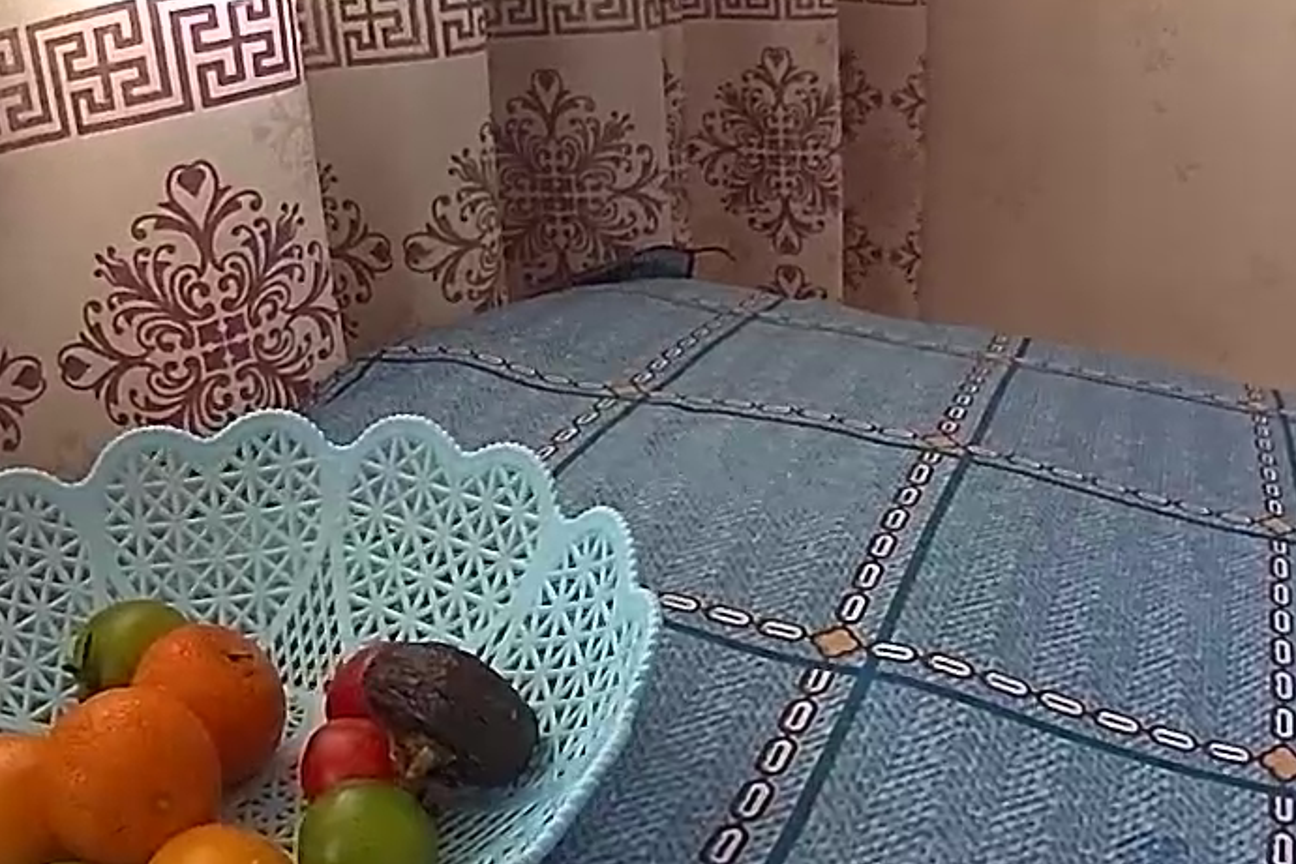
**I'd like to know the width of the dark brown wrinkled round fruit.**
approximately 3 centimeters

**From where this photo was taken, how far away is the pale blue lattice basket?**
approximately 32 centimeters

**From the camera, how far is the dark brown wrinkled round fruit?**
approximately 23 centimeters

